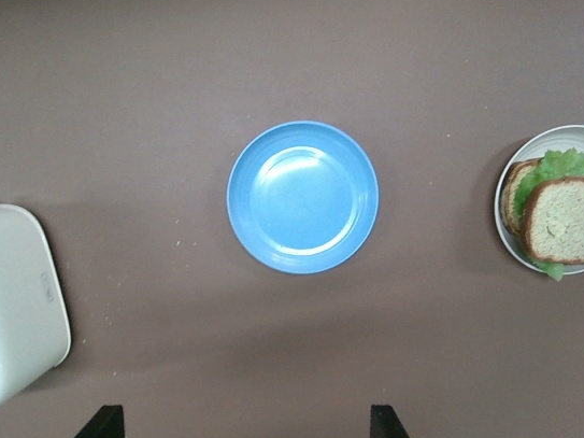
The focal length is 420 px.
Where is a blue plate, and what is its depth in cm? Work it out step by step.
Location: (301, 194)
Edge pixels: (227, 198), (378, 198)
Size in pixels = 378 - 227 = 151 px
True size: about 19.9 cm
Depth = focal length * true size / size in pixels = 420 * 19.9 / 151 = 55.4 cm
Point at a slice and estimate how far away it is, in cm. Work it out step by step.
Location: (569, 219)
Edge pixels: (569, 178), (569, 263)
Size in pixels = 263 - 178 = 85 px
True size: about 10.8 cm
Depth = focal length * true size / size in pixels = 420 * 10.8 / 85 = 53.4 cm
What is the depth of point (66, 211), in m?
0.569
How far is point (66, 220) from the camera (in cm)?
57.0
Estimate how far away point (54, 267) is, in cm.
56.3
